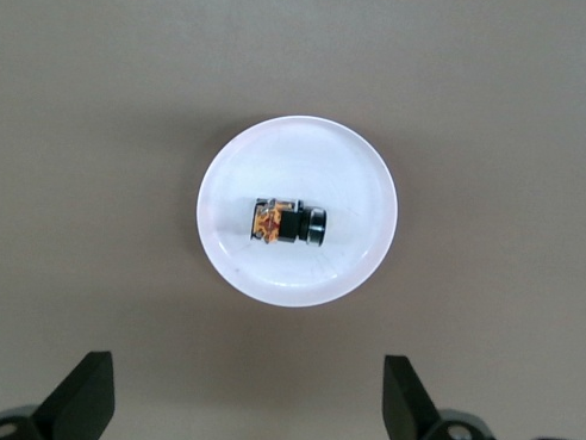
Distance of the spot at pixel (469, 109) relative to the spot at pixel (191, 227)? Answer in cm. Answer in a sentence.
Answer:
It's about 28.4 centimetres.
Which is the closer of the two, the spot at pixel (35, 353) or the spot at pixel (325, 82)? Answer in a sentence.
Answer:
The nearer one is the spot at pixel (325, 82).
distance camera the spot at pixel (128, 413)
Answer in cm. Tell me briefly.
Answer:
Roughly 50.7 centimetres.
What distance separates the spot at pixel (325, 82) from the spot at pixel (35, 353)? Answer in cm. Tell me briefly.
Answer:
Approximately 40.4 centimetres.
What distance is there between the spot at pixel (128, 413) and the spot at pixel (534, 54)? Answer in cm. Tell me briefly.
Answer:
Approximately 54.4 centimetres.
